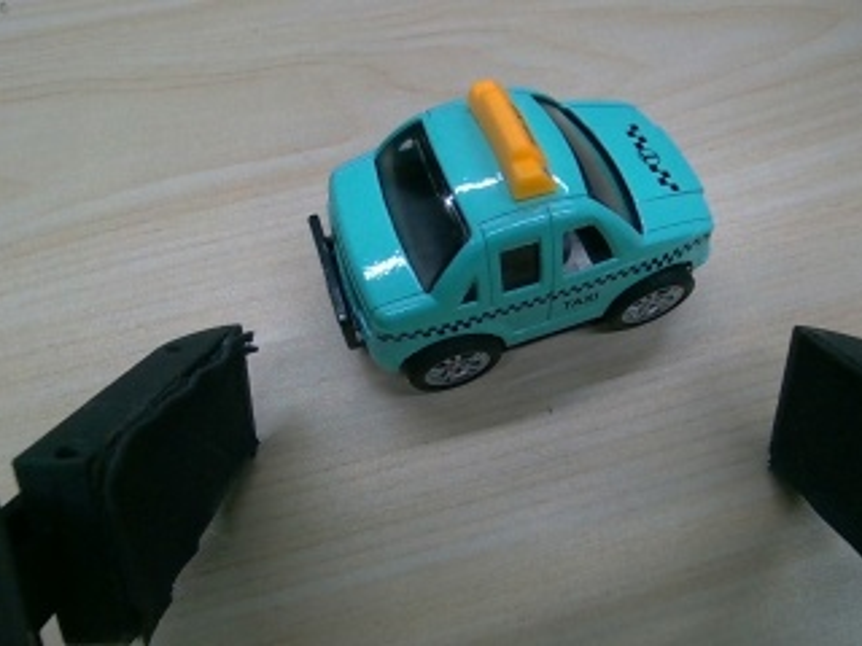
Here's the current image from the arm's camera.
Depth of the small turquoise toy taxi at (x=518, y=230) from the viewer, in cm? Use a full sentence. In camera coordinates, the small turquoise toy taxi at (x=518, y=230) has a depth of 8.3 cm.
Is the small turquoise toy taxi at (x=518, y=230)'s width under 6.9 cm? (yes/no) Yes
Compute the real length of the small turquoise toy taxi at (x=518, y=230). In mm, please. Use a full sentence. The longest visible dimension of the small turquoise toy taxi at (x=518, y=230) is 65 mm.
